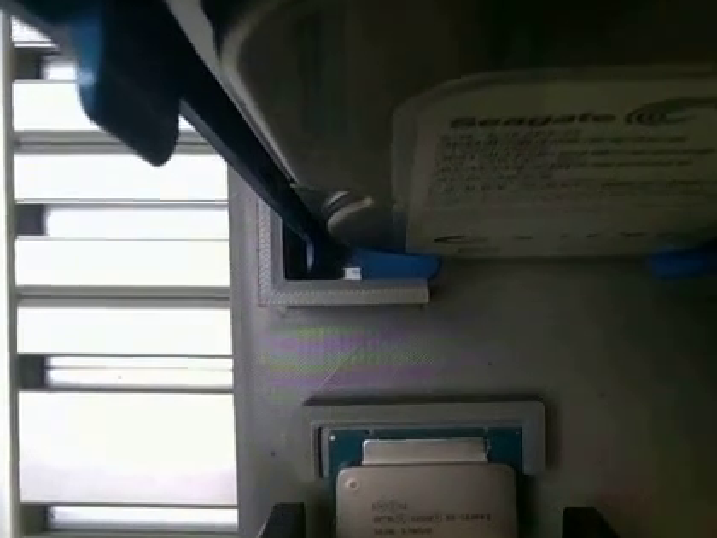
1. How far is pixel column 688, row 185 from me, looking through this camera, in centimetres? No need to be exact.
Estimated at 8 cm.
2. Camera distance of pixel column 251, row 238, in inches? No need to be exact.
Approximately 7 in.
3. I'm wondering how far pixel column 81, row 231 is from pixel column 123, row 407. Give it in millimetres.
My estimate is 48 mm.
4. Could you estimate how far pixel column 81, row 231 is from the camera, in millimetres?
It's about 180 mm away.
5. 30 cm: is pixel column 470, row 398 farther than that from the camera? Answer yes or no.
No.
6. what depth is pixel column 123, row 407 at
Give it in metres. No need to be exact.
Its depth is about 0.18 m.
